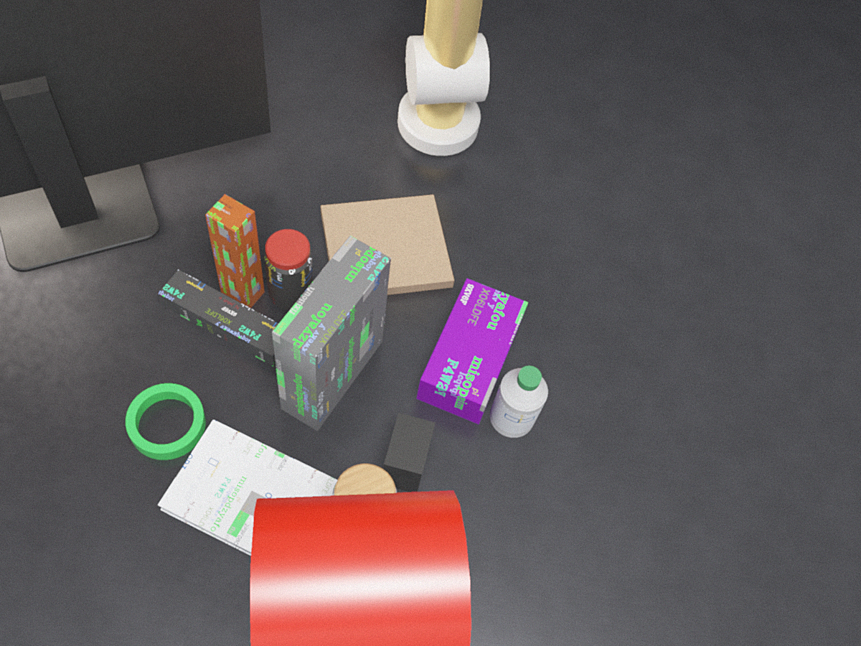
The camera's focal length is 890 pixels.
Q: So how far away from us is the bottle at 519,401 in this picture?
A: 3.8 ft
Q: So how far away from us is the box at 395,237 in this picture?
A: 4.5 ft
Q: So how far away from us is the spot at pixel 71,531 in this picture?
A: 3.7 ft
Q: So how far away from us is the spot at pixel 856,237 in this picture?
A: 4.8 ft
